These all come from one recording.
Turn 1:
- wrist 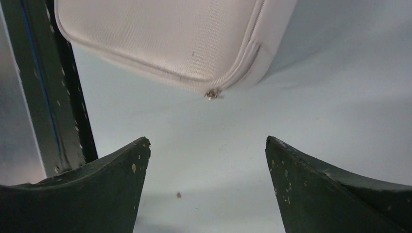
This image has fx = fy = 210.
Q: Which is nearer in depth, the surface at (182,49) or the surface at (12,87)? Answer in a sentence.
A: The surface at (182,49) sits closer.
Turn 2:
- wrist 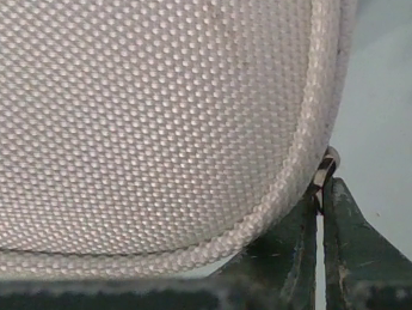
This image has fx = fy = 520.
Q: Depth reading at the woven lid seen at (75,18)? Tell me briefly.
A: Somewhere near 0.091 meters.
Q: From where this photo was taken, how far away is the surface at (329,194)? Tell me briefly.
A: About 0.122 meters.
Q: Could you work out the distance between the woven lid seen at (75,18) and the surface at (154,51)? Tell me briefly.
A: 0.014 meters
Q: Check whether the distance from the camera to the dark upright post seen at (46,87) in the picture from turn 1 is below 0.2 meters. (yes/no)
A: No
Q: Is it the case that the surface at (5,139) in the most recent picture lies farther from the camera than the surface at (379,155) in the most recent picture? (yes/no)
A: No
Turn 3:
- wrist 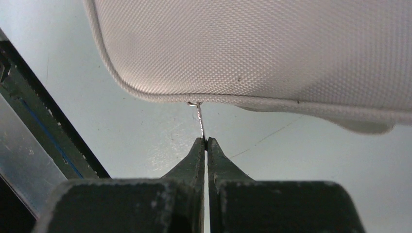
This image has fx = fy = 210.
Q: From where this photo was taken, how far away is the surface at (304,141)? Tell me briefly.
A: Estimated at 0.198 meters.
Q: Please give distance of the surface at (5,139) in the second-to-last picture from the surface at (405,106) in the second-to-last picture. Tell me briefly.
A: Close to 0.123 meters.
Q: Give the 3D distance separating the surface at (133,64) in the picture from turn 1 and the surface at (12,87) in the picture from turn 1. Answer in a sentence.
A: I'd say 0.393 meters.
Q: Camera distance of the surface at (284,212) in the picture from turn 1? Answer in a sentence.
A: I'd estimate 0.115 meters.
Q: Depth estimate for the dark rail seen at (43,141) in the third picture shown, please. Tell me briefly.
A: Depth: 0.441 meters.
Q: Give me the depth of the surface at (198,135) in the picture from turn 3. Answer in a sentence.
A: Its depth is about 0.252 meters.
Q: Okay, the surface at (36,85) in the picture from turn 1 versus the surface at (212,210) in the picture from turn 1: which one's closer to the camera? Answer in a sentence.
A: The surface at (212,210) in the picture from turn 1 is nearer the lens.
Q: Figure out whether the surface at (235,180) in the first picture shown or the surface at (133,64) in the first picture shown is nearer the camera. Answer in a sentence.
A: The surface at (133,64) in the first picture shown is nearer the lens.
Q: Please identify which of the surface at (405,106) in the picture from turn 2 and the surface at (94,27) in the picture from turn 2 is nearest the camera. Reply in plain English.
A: Going with the surface at (94,27) in the picture from turn 2.
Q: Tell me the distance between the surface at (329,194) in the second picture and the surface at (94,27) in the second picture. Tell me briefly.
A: Roughly 0.065 meters.
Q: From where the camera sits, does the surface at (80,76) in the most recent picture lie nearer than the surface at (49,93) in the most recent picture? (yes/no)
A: Yes
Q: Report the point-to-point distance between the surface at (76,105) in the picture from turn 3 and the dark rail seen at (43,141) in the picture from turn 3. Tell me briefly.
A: About 0.184 meters, straight-line.
